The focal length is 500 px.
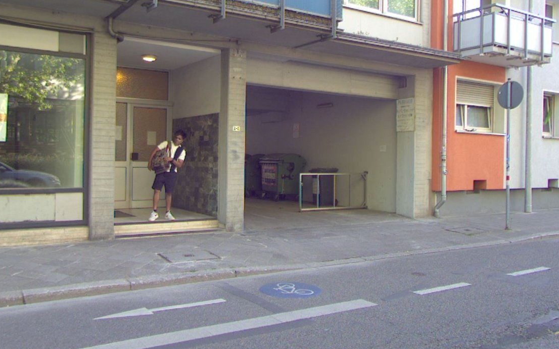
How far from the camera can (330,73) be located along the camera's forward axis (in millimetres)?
11614

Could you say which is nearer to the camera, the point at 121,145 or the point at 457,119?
the point at 121,145

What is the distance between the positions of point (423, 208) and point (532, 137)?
16.1 feet

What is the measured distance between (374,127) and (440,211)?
2.63 metres

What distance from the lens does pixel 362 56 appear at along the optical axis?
37.5 ft

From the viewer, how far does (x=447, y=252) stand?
8735 mm

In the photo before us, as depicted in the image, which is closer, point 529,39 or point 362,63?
point 362,63

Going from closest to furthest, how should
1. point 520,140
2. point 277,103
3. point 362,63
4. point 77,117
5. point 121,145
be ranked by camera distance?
point 77,117 < point 121,145 < point 362,63 < point 520,140 < point 277,103

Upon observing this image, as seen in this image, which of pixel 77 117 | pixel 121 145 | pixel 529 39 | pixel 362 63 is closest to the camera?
pixel 77 117

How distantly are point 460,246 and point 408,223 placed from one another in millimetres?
1866

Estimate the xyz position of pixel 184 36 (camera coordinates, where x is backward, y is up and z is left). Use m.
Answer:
(-8.78, 2.41, 1.71)

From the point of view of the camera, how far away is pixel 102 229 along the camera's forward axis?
26.2 ft

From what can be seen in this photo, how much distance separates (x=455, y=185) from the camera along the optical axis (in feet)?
44.0

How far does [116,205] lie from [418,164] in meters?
7.28

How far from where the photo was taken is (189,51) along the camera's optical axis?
9663 mm

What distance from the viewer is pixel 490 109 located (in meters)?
14.5

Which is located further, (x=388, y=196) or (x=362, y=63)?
(x=388, y=196)

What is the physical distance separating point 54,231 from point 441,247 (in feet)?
21.7

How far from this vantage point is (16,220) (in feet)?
24.1

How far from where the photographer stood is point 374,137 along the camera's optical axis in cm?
1368

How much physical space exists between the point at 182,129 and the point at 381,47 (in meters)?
4.46

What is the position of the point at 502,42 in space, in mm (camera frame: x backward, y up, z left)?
(-12275, 3007, -5216)

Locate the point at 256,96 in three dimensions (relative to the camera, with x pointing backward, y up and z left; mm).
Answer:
(-15971, 2438, 757)
